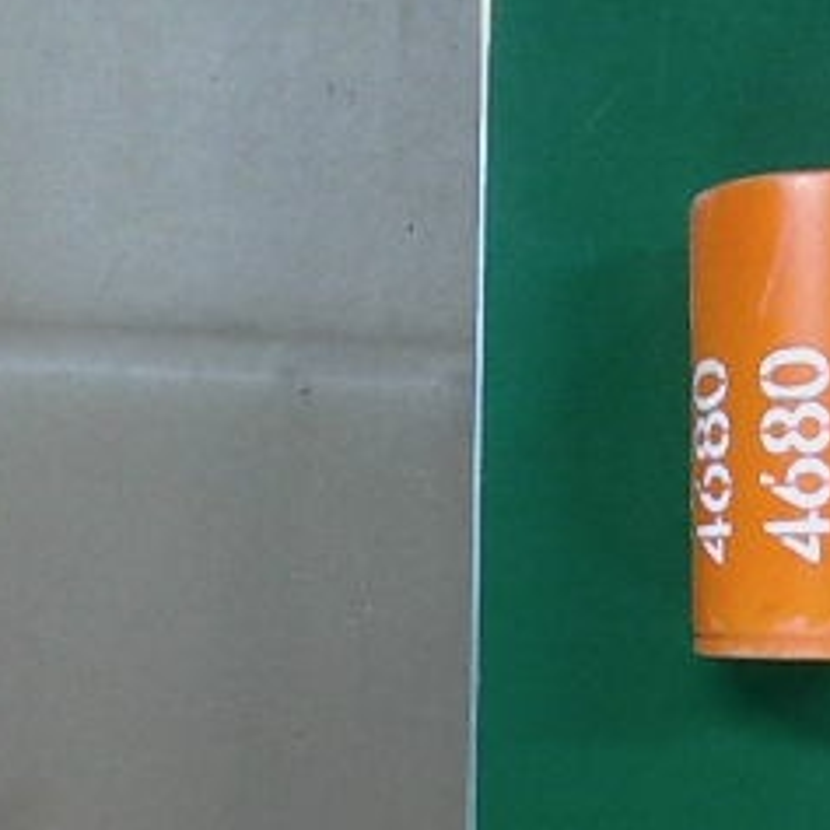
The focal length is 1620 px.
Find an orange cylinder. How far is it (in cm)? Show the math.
Position in the image: (817, 267)
Edge pixels: (822, 173), (822, 656)
Size in pixels = 656 - 173 = 483 px
Actual size: about 8.0 cm
Distance from the camera = focal length * actual size / size in pixels = 1620 * 8.0 / 483 = 26.8 cm
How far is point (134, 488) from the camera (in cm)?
37.7
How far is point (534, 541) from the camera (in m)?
0.305
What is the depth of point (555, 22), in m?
0.301
